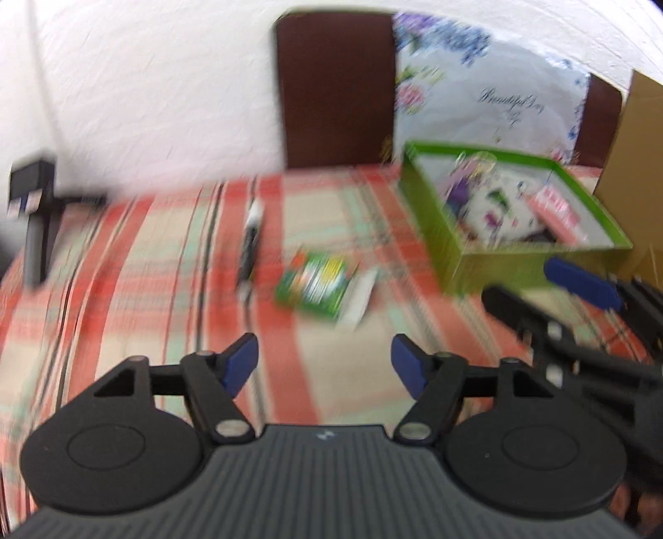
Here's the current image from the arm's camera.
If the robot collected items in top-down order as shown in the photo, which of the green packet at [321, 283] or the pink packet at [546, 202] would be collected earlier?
The pink packet
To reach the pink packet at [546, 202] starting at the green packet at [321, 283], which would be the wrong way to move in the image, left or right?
Left
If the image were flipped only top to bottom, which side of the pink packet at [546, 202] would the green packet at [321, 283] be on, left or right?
Left
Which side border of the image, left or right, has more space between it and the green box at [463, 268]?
Left
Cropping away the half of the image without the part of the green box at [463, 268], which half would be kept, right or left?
Right
